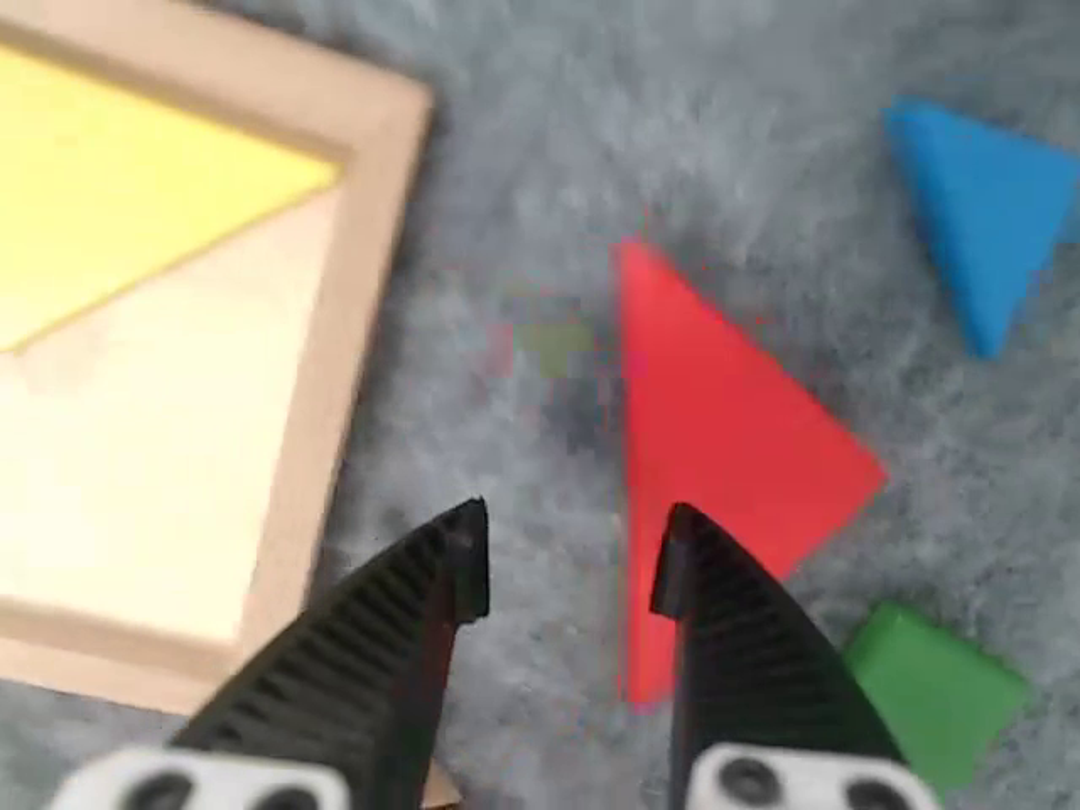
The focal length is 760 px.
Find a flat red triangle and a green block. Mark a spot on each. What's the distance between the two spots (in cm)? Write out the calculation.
Flat red triangle: pixel (726, 439), depth ≈ 14.0 cm
Green block: pixel (928, 692), depth ≈ 15.1 cm
Difference across the image ≈ 6.6 cm
Depth difference = 15.1 - 14.0 = 1.1 cm
Straight-line distance = √(difference across the image² + depth difference²) = √(6.6² + 1.1²) = 6.7 cm
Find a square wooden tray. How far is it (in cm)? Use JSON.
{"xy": [363, 304], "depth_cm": 12.6}
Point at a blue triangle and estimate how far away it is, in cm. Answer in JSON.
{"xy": [979, 203], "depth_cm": 12.5}
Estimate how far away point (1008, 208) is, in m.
0.125
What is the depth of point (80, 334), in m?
0.132
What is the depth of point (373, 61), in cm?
12.3
